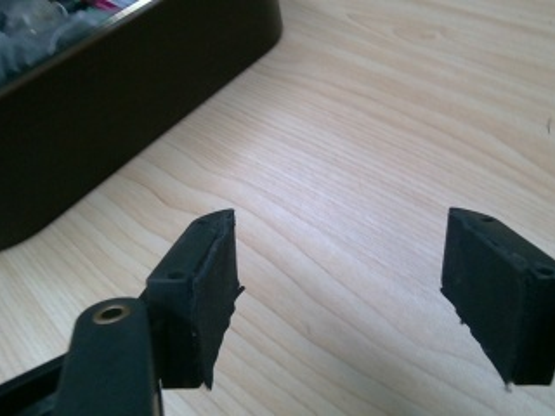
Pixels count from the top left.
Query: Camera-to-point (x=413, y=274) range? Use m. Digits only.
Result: 0.151
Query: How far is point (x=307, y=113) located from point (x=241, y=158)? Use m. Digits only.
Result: 0.047
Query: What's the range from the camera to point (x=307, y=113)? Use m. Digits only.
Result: 0.216
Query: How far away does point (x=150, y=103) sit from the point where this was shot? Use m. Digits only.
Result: 0.207
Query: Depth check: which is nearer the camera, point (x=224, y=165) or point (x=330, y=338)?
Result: point (x=330, y=338)
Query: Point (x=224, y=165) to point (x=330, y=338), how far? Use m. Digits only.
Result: 0.106
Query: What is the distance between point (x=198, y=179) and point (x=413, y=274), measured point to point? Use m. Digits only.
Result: 0.117
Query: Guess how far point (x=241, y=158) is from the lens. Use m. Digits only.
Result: 0.204
